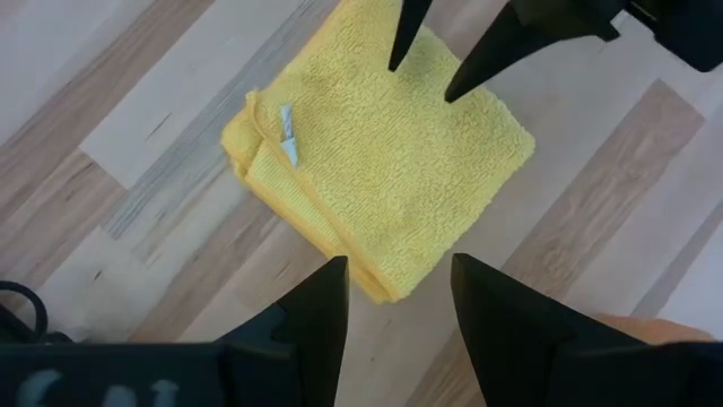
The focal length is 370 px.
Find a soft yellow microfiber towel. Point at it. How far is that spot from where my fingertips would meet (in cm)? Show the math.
Where the fingertips would meet: at (398, 271), depth ~ 11.0 cm
Soft yellow microfiber towel: at (410, 157), depth ~ 22.8 cm
Ahead = object depth - fingertip depth = 22.8 - 11.0 = 11.8 cm
Right of the fingertips ~ 1.8 cm
Down from the fingertips ~ -5.0 cm
Distance = sqrt(ahead**2 + right**2 + down**2) = sqrt(11.8**2 + 1.8**2 + (-5.0)**2) = 12.9 cm
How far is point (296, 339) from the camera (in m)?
0.059
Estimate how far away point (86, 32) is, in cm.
23.8
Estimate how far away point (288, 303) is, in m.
0.073
